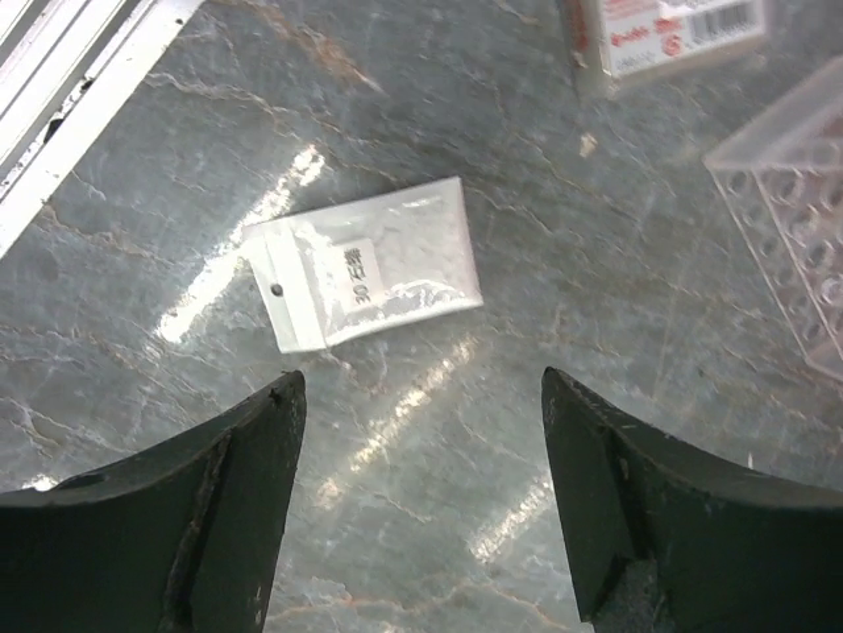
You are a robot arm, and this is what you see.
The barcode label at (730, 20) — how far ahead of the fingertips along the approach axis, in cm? That'd be 12.7 centimeters.
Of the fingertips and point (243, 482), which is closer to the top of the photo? The fingertips are closer to the top edge than point (243, 482).
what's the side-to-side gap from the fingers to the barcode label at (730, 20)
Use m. It comes to 0.116 meters to the right.
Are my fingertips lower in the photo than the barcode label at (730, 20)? Yes.
